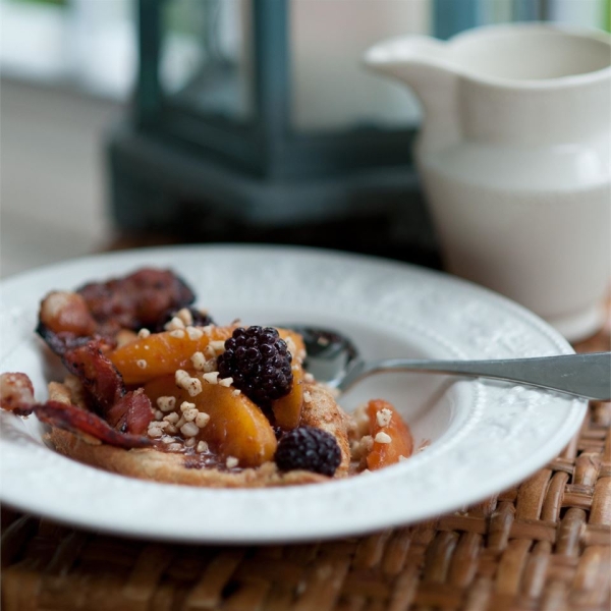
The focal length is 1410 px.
**Teleop here, how wide is the blackberry at column 258, row 364 so I can set the jaws? Spell it out.**
Twenty millimetres

**How much is the width of the caramelized fruit at column 224, row 420? Spell it out.**
Eighteen millimetres

**Please estimate the real-world length of the pitcher spout at column 424, row 82, taking its longest visible dimension. Spell it out.**
Forty-five millimetres

**how far is it the spoon handle at column 512, row 371 to the roasted peach slice at column 176, row 351
Spell it out.**
One hundred nine millimetres

**Please tell me how long the white ceramic pitcher at column 517, row 161 is. Spell it out.**
One hundred twenty-two millimetres

